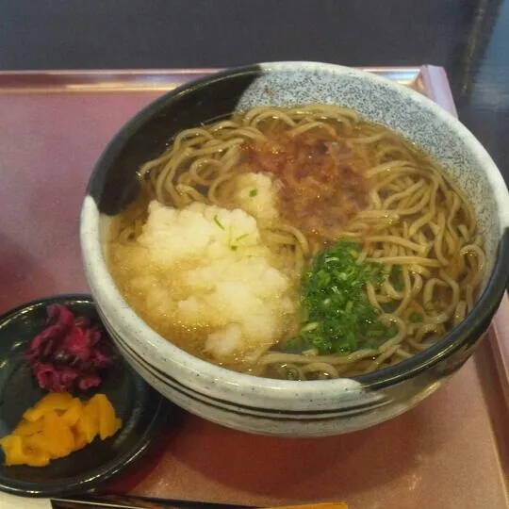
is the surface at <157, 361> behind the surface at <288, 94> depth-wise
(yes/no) No.
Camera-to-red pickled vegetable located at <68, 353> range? That's 0.488 m.
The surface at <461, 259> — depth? The surface at <461, 259> sits about 0.476 m away.
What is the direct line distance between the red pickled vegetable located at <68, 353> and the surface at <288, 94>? Around 0.173 m, point to point.
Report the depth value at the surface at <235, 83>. 0.521 m from the camera.
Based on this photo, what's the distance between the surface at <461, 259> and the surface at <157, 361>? That's roughly 0.154 m.
